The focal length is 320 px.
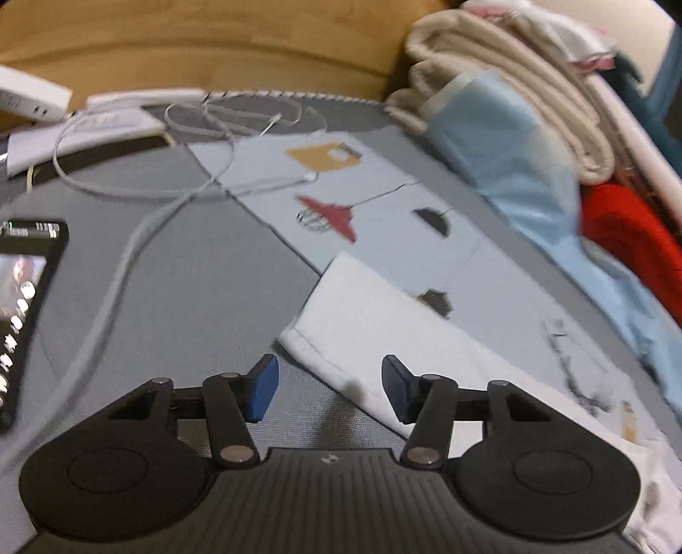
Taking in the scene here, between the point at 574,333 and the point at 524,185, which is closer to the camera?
the point at 574,333

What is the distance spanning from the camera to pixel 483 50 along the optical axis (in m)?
0.57

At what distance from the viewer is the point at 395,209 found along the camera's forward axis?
39.3cm

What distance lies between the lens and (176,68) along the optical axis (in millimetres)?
359

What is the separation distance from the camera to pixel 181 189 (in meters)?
0.28

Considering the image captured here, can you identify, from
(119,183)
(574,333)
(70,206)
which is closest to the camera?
(70,206)

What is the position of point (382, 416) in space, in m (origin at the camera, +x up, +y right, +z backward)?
(-0.087, 0.033, -0.195)

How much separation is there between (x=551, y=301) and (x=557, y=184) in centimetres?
29.5

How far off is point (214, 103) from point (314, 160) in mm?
224

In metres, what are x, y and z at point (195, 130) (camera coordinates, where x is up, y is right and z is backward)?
(0.210, -0.187, -0.365)

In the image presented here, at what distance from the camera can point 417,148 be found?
0.64 m

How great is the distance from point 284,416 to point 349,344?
73mm

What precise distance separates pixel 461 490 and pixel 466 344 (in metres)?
0.24

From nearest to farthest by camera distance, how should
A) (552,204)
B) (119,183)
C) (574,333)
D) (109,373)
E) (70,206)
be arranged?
(109,373)
(70,206)
(119,183)
(574,333)
(552,204)

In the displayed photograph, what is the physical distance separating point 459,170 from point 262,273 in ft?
1.90

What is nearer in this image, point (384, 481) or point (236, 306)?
point (384, 481)

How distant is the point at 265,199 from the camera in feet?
1.01

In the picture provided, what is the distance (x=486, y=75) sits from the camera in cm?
52.7

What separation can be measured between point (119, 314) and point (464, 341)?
0.28 metres

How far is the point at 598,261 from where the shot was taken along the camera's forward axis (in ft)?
1.84

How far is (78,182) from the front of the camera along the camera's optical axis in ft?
0.76

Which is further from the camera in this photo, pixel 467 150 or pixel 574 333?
pixel 467 150

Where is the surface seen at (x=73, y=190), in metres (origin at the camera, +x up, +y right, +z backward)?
(0.093, -0.256, -0.224)
